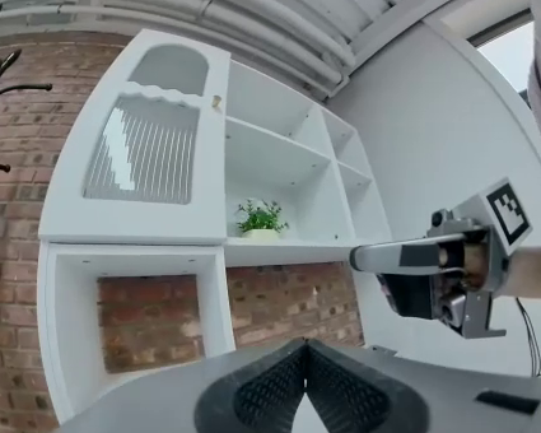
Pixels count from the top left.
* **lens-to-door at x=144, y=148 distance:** 330 mm.
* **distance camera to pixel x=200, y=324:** 508 mm.
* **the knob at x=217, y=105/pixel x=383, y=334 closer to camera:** The knob at x=217, y=105.
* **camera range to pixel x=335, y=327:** 746 mm.
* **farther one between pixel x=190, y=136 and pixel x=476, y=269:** Pixel x=190, y=136.
